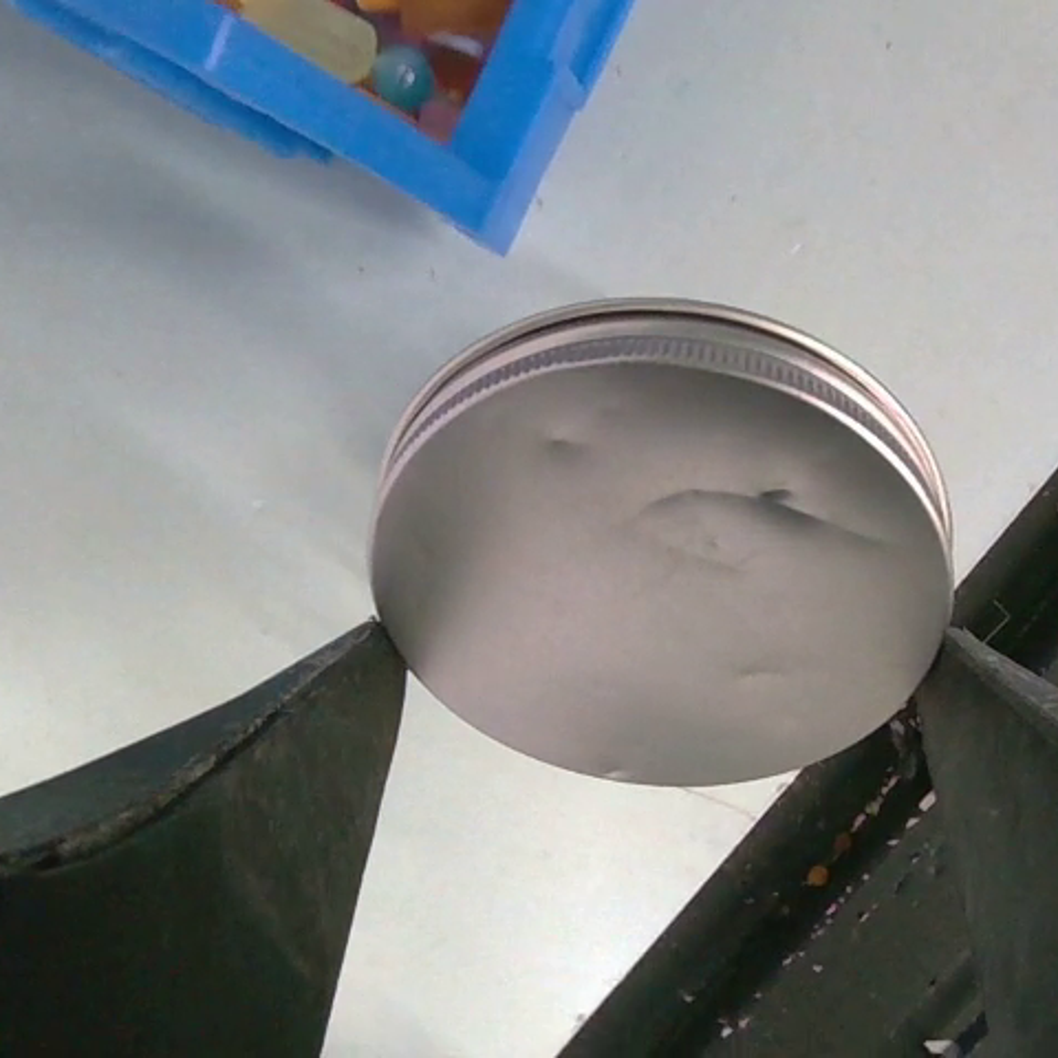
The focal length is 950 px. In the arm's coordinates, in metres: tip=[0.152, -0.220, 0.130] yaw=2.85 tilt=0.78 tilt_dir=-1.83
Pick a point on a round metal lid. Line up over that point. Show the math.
Round metal lid: at (660, 530)
Going straight down, the gripper lands at: (654, 643)
Gap right in the image ≈ 0.002 m
Gap up in the image ≈ 0.020 m
Image right, in the arm's axes = (cos(yaw), sin(yaw)) = (cos(2.85), sin(2.85)) = (-0.958, 0.287)
Image up, in the arm's axes = (-sin(yaw), cos(yaw)) = (-0.287, -0.958)
Move = gap right × image right + gap up × image up = 0.002 × (-0.958, 0.287) + 0.020 × (-0.287, -0.958) = (-0.008, -0.019) m
Target = tip + move = (0.152, -0.220) + (-0.008, -0.019) = (0.144, -0.239) m
Distance to move = √((-0.008)² + (-0.019)²) = 0.021 m
Already lined up (within 0.02 m)? 0.021 ≥ 0.02, so no
